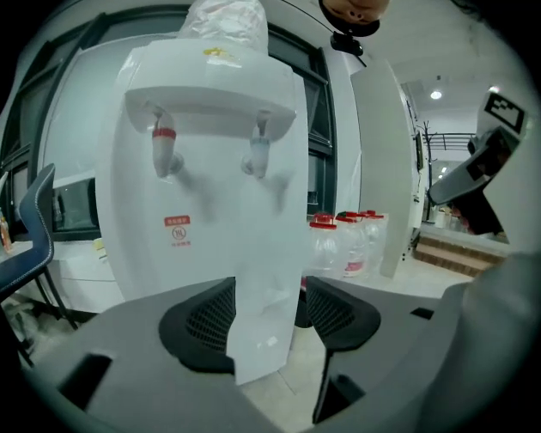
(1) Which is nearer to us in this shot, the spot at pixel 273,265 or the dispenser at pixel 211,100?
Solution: dispenser at pixel 211,100
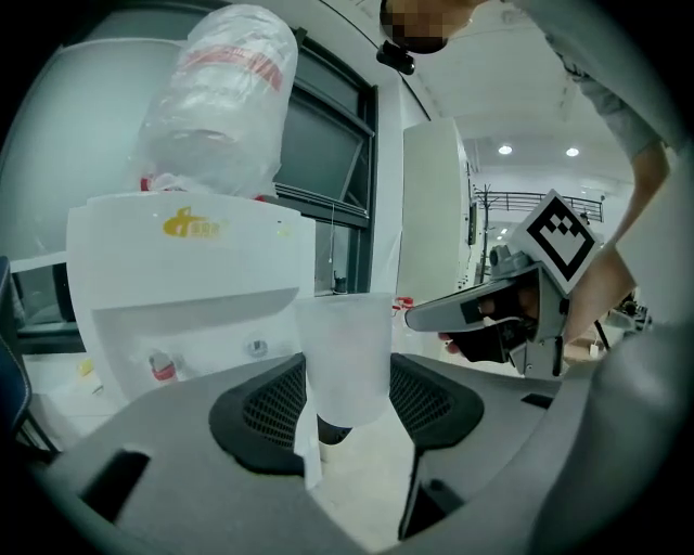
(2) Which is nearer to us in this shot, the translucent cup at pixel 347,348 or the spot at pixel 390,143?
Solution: translucent cup at pixel 347,348
